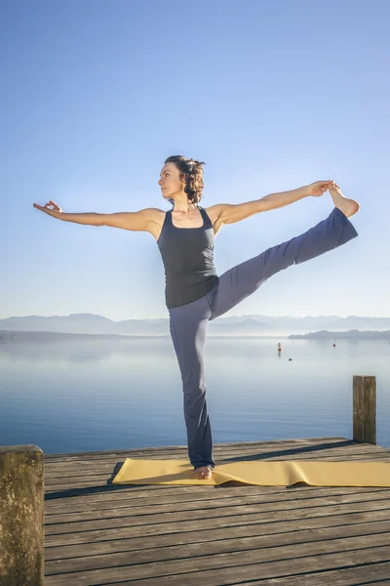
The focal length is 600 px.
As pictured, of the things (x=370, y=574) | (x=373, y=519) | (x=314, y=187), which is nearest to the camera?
(x=370, y=574)

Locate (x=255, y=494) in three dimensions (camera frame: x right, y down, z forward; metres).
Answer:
(0.38, 1.26, 3.76)

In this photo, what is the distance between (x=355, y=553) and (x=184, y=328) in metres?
1.88

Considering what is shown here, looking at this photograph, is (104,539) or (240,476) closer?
(104,539)

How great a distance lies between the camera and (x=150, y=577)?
98.5 inches

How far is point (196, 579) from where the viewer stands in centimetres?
248

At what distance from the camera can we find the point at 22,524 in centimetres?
193

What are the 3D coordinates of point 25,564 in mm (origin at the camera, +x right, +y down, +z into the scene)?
(-553, 885, 1963)

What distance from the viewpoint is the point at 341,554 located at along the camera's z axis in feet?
9.05

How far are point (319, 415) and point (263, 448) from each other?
15.7m

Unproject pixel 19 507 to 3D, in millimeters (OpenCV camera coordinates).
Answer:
(-564, 686, 1922)

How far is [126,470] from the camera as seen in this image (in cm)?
441

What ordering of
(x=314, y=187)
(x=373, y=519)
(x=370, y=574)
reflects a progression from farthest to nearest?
1. (x=314, y=187)
2. (x=373, y=519)
3. (x=370, y=574)

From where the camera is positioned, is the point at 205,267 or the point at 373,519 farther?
the point at 205,267

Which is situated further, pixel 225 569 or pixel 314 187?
pixel 314 187

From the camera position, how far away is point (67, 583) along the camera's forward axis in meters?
2.43

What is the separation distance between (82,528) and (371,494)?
1.85m

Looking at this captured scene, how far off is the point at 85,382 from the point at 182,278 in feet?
92.8

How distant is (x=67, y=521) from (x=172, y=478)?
1086 millimetres

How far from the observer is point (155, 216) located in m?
4.32

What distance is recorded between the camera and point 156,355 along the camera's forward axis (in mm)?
66938

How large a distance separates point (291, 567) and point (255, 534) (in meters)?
0.43

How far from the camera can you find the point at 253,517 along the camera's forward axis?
3.30 meters
